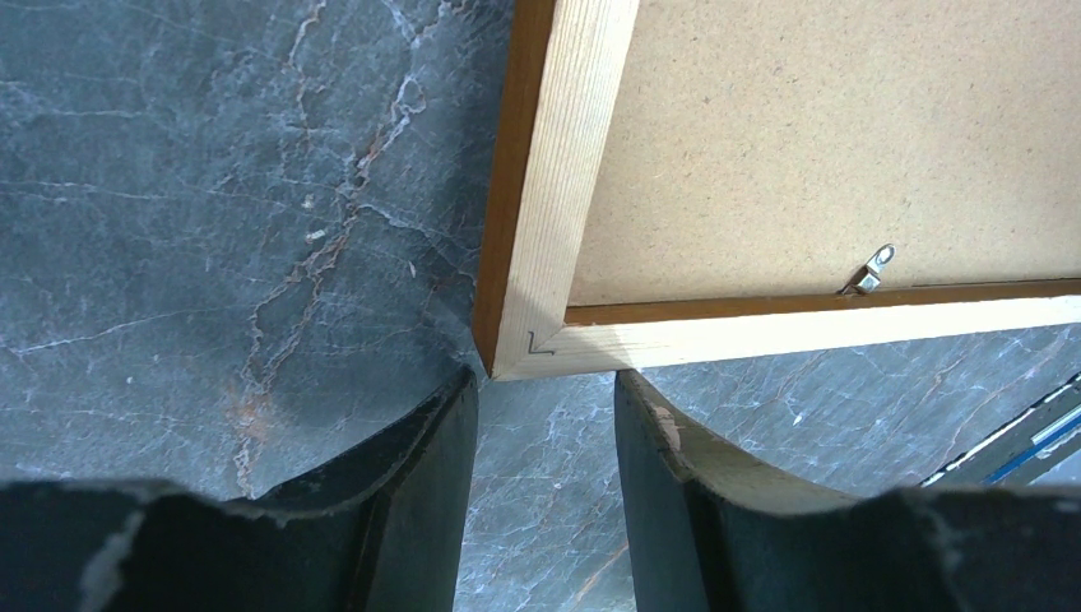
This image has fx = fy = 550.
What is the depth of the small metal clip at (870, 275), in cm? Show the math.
Real size ≈ 1.8 cm
Opposite edges: (851, 294), (896, 250)
Size in pixels = √((896 - 851)² + (294 - 250)²) = 63 px
Depth = focal length × real size / size in pixels = 550 × 1.8 / 63 = 15.7 cm
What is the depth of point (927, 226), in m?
0.164
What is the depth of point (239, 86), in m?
0.093
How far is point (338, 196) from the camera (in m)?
0.109
